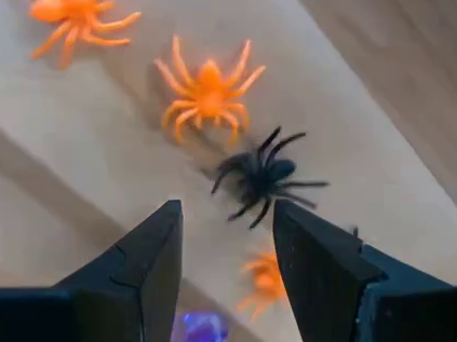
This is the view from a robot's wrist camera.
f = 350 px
If you widened the canvas to add room next to the orange plastic spider near <75, 8> on the side away from the black spider near <264, 171>, which edge would you extend, right or left?
A) right B) left
=> B) left
The orange plastic spider near <75, 8> never gets reached by a sideways scan starting at the image centre if the scan goes which way, right or left?
A) right B) left
=> A) right
